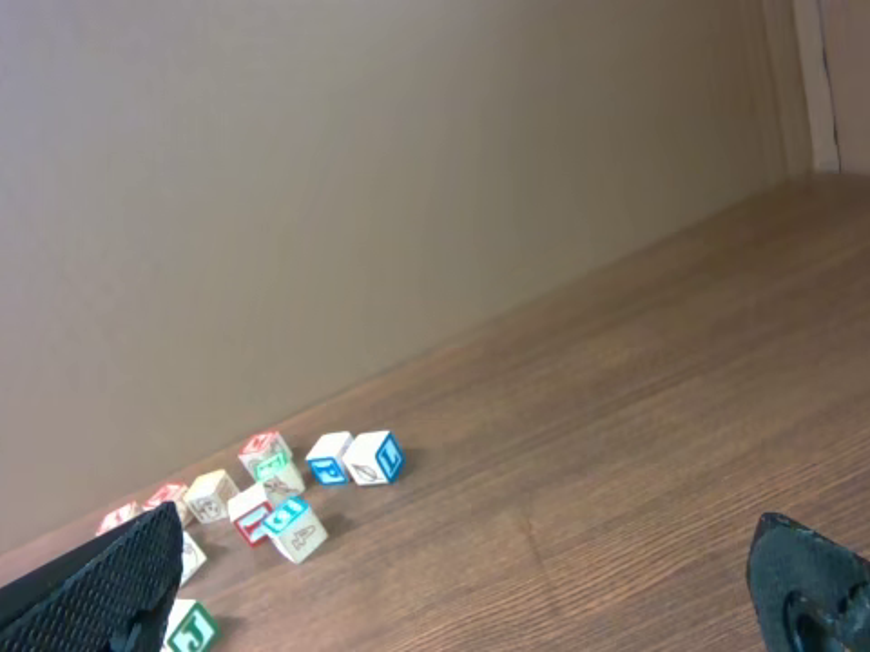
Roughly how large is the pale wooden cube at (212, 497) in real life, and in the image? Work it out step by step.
Real size ~ 4.2 cm
Edges: (199, 476), (224, 516)
Size in pixels = sqrt((224 - 199)**2 + (516 - 476)**2) = 47 px
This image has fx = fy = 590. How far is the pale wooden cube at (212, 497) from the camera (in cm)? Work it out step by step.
Depth = focal length * real size / size in pixels = 590 * 4.2 / 47 = 52.7 cm
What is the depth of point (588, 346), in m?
0.525
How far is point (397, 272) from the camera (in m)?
0.617
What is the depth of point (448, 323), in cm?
64.7
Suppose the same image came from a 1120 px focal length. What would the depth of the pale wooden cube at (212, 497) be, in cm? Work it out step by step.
Depth = focal length * real size / size in pixels = 1120 * 4.2 / 47 = 100.1 cm
